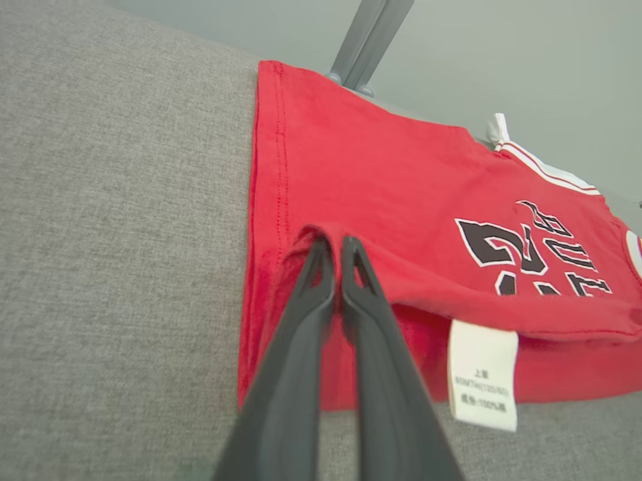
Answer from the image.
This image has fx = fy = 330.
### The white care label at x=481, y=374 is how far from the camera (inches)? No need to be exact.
about 4 in

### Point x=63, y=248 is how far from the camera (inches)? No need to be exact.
about 5 in

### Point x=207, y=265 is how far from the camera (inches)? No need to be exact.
about 6 in

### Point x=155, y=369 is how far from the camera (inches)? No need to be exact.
about 5 in

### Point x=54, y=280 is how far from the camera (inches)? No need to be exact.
about 5 in

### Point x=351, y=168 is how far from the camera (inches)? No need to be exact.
about 9 in

